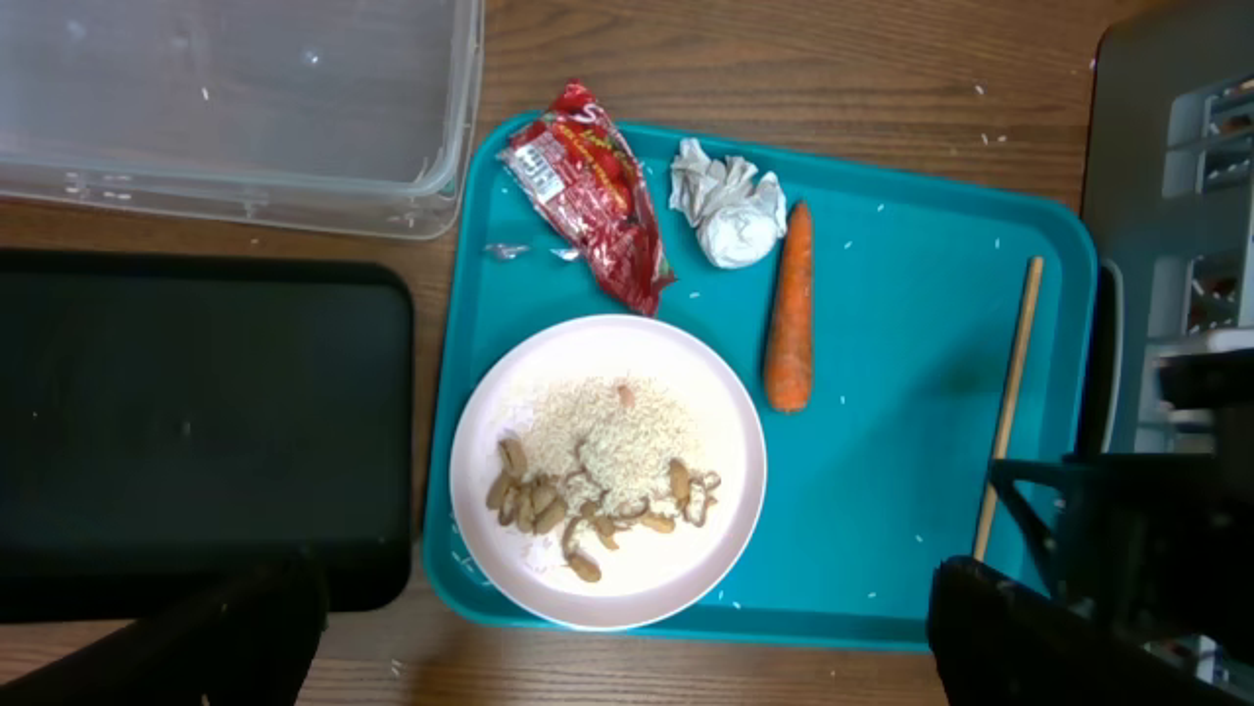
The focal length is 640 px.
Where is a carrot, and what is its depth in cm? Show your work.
Pixel: (790, 344)
Opposite edges: (788, 224), (788, 412)
Apparent span = 412 - 224 = 188 px
Real span ≈ 11.6 cm
Depth = focal length × real span / apparent span = 640 × 11.6 / 188 = 39.5 cm
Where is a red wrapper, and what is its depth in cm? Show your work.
Pixel: (569, 155)
Opposite edges: (540, 117), (661, 286)
Apparent span = √((661 - 540)² + (286 - 117)²) = 208 px
Real span ≈ 11.7 cm
Depth = focal length × real span / apparent span = 640 × 11.7 / 208 = 36.0 cm
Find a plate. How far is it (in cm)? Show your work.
Pixel: (669, 567)
Opposite edges: (451, 472), (765, 472)
Apparent span = 765 - 451 = 314 px
Real span ≈ 18.7 cm
Depth = focal length × real span / apparent span = 640 × 18.7 / 314 = 38.1 cm
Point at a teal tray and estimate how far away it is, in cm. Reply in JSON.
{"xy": [929, 242], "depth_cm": 41.8}
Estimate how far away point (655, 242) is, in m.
0.378
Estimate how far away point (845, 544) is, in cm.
41.6
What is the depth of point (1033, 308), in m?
0.427
